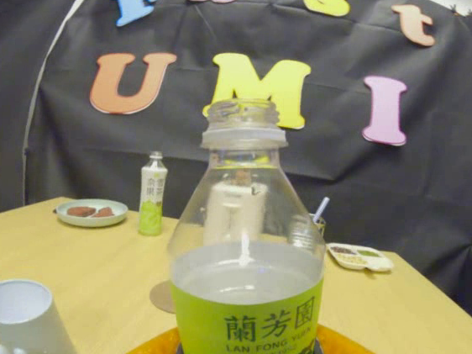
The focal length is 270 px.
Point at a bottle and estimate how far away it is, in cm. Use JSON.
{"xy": [245, 247], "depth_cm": 9.1}
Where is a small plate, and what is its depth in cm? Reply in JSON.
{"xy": [88, 222], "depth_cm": 60.1}
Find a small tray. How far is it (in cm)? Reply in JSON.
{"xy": [357, 257], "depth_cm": 58.7}
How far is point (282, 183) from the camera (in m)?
0.101
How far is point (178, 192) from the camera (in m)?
0.838
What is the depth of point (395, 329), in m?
0.327
